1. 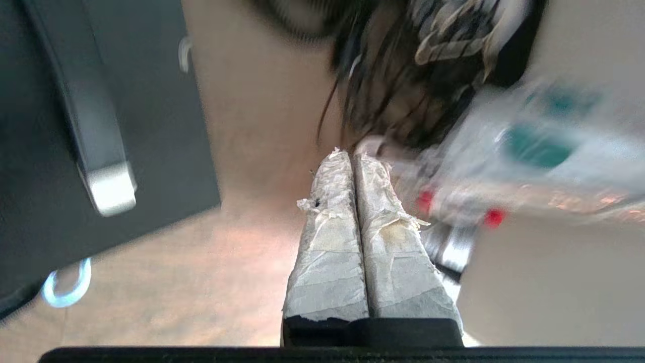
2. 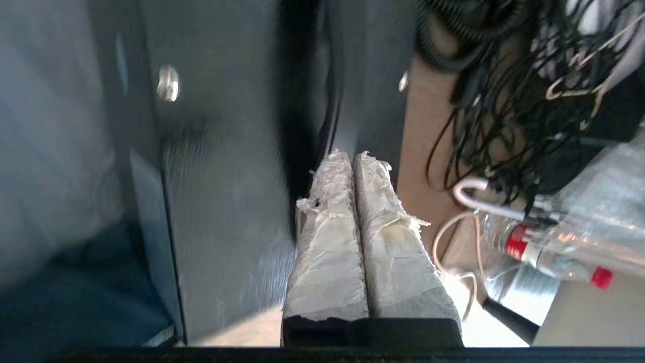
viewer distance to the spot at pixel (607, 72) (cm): 56.0
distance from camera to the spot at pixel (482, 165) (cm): 56.3
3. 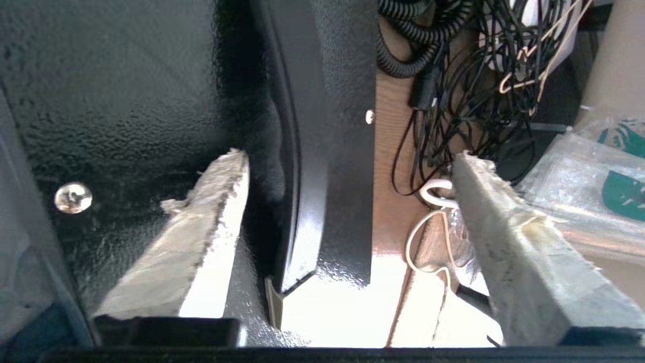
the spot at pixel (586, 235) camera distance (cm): 45.3
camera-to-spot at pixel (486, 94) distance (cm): 56.3
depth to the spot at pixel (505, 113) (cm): 59.2
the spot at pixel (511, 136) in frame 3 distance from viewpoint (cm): 61.4
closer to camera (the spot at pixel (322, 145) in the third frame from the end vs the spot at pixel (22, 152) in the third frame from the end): spot at pixel (22, 152) in the third frame from the end
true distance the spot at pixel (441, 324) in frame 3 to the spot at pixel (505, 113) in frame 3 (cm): 47.7
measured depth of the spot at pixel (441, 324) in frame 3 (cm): 73.2
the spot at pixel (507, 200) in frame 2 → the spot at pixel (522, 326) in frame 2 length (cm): 30.9
